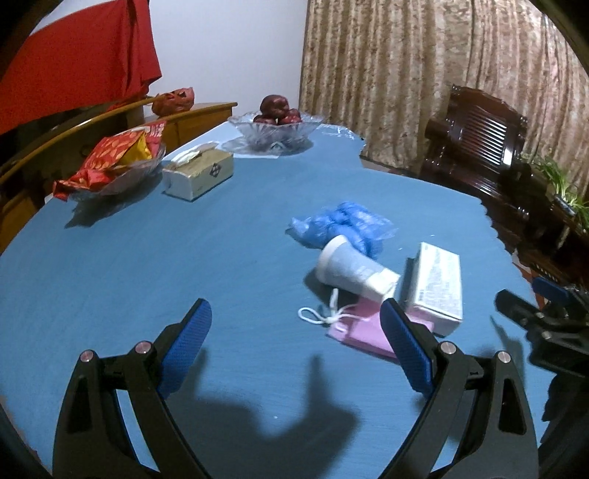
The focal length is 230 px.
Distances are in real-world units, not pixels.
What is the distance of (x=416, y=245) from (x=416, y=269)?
0.075 meters

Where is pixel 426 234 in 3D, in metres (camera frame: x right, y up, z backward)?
(0.202, 0.011, -0.312)

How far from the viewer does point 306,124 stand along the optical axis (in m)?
0.517

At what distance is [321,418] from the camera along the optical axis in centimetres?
13.2

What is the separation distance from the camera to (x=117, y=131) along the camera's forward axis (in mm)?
757

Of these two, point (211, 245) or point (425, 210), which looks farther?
point (425, 210)

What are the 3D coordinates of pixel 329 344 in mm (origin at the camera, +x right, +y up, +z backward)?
(29, -90, -184)

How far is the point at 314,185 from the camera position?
0.407 m

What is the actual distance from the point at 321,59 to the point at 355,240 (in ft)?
8.142

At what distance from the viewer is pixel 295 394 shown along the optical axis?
0.486 ft

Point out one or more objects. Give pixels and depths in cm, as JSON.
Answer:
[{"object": "tipped paper cup", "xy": [353, 271], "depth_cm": 18.4}, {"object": "blue tablecloth", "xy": [147, 265], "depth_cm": 24.3}, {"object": "crumpled blue plastic bag", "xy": [342, 224], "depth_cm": 25.9}, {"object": "pink face mask", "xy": [364, 330], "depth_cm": 17.4}, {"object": "white carton box", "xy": [438, 287], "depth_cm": 19.2}, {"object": "tissue box", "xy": [199, 173], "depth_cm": 34.3}]

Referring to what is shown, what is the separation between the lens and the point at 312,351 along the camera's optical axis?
7.01 inches

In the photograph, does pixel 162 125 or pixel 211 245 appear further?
pixel 162 125

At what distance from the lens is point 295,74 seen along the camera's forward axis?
197.0cm

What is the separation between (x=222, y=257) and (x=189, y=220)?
0.353ft

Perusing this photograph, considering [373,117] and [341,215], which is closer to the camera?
[341,215]

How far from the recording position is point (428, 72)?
4.260ft

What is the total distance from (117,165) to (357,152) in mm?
619
